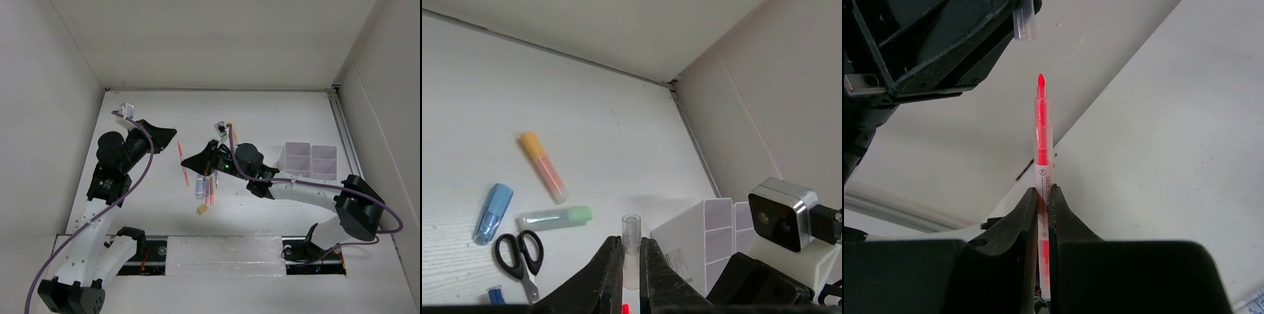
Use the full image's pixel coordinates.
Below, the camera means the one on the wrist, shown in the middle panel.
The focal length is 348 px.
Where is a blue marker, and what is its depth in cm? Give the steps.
Location: (493, 213)
Edge pixels: (479, 244), (504, 184)
Span in pixels = √((504 − 479)² + (244 − 184)²) = 65 px
True span ≈ 8.7 cm
Distance from the camera = focal length × true span ÷ span in pixels = 348 × 8.7 ÷ 65 = 46.6 cm
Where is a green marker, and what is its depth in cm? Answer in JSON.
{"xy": [555, 217], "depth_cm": 49.9}
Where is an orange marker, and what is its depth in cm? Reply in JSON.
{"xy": [541, 165], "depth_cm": 52.4}
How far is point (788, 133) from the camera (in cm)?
82.0
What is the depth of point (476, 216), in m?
0.434
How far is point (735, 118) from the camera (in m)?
0.902
